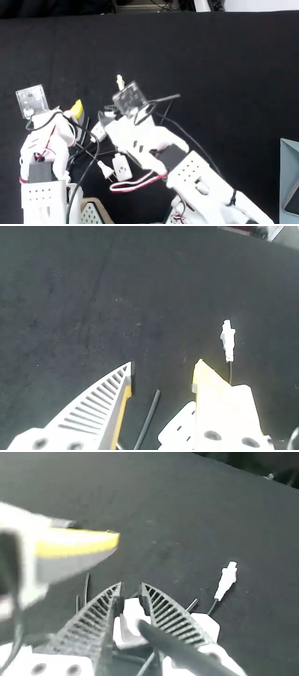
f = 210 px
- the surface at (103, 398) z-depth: 10 centimeters
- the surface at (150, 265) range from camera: 33 centimeters
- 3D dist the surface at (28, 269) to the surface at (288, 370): 37 centimeters
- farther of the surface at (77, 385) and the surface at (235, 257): the surface at (235, 257)
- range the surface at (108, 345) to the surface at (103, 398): 15 centimeters
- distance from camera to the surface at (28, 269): 28 centimeters
